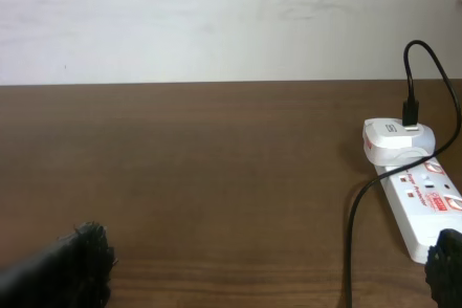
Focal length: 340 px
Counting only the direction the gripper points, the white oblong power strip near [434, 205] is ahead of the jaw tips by 18 centimeters.
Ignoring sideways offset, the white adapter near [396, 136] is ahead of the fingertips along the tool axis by 24 centimeters.
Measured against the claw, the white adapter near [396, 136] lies right.
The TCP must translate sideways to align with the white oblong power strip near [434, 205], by 14 centimeters to the right.
